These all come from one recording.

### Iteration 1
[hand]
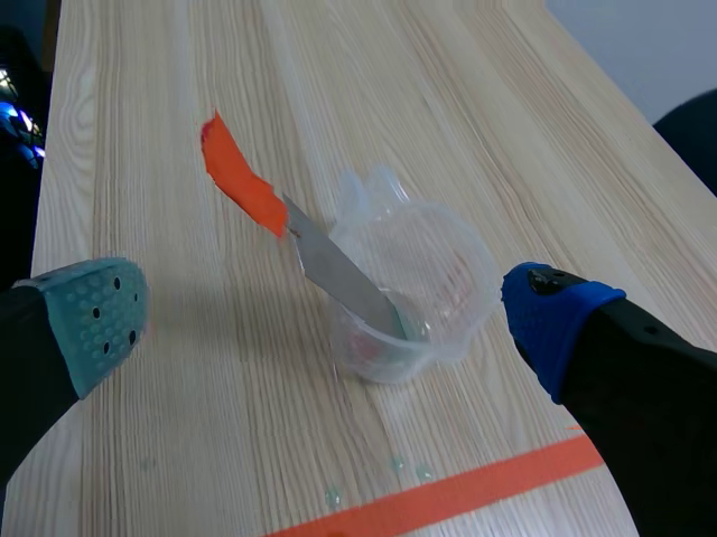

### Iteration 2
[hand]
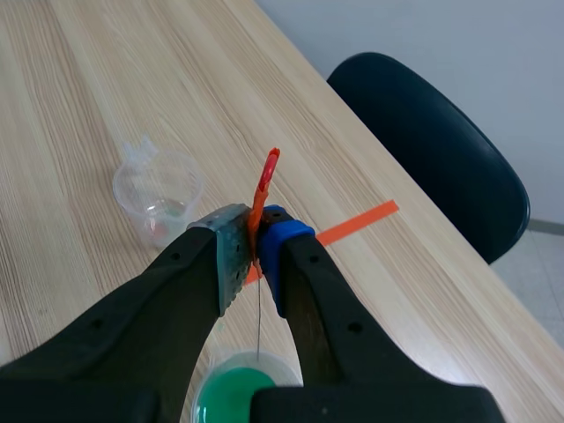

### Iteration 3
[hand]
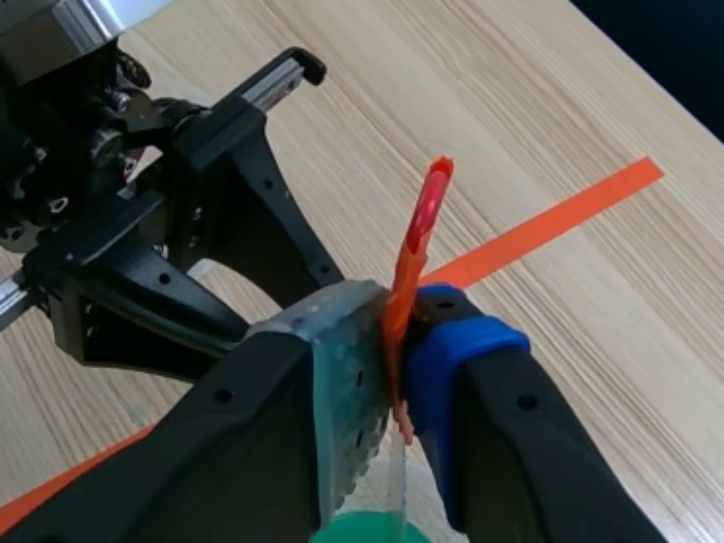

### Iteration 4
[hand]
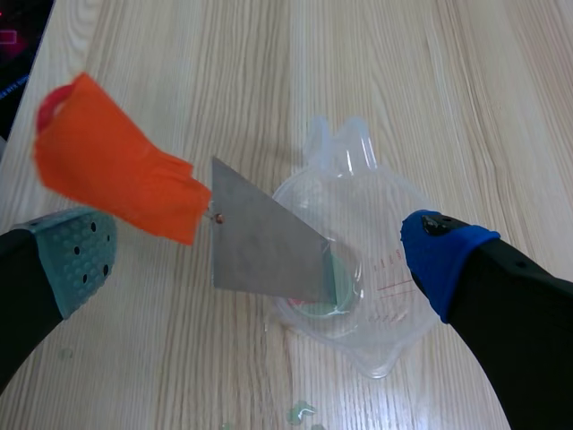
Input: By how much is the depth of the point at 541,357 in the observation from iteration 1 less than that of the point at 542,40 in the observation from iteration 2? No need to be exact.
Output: 749 millimetres.
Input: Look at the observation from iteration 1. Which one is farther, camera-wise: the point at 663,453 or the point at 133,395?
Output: The point at 133,395.
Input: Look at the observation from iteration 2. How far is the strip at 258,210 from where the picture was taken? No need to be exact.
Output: 124 millimetres.
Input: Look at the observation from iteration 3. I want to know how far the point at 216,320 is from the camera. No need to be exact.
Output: 231 millimetres.
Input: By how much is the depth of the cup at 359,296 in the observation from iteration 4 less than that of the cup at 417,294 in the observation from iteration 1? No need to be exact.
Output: 79 millimetres.
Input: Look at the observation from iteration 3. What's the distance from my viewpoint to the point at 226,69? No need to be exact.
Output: 544 millimetres.
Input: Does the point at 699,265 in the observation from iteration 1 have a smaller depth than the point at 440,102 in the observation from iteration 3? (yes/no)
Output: Yes.
